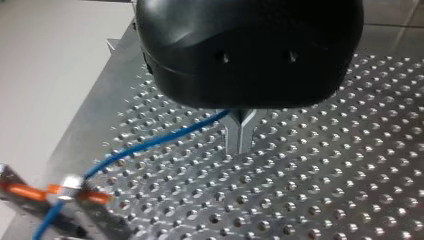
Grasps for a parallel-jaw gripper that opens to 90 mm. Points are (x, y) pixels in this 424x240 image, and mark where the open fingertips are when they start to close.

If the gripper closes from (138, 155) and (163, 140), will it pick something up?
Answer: No

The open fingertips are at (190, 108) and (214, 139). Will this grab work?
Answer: No

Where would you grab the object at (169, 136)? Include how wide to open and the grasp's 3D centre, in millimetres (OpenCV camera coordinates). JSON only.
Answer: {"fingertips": [[146, 137], [155, 158]], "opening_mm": 28, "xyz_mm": [-63, 20, 301]}

